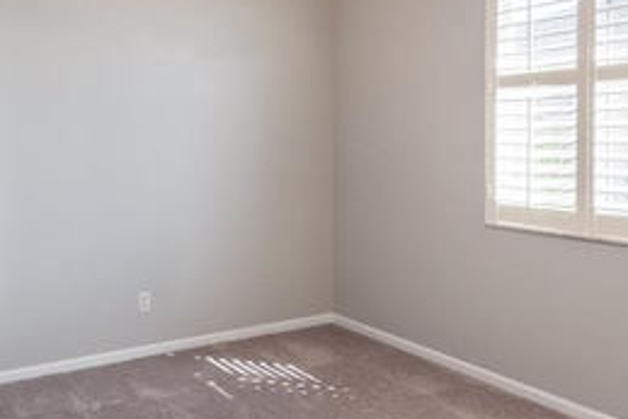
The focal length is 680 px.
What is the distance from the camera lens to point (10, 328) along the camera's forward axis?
3820mm

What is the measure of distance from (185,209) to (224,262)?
1.51 ft

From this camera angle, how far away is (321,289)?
4976 millimetres

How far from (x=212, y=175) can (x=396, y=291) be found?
1.41 metres

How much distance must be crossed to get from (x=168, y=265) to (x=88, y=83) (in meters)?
1.23

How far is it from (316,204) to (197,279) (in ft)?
3.32

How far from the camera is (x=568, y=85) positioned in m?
3.20

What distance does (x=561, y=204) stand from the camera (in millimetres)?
3304

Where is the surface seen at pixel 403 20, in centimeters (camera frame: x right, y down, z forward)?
(57, -121, 416)

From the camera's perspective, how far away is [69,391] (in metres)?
3.70

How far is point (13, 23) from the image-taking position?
362cm

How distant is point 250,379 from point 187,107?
66.8 inches

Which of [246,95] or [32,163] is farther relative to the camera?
[246,95]

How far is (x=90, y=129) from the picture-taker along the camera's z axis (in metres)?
3.95

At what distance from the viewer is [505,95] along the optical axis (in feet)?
11.6

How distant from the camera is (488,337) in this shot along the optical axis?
12.4 feet

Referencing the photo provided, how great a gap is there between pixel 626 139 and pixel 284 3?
8.23 ft

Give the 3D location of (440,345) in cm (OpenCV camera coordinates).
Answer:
(75, 78, 412)

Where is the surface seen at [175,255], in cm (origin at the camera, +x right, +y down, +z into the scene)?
(-87, 27, 433)
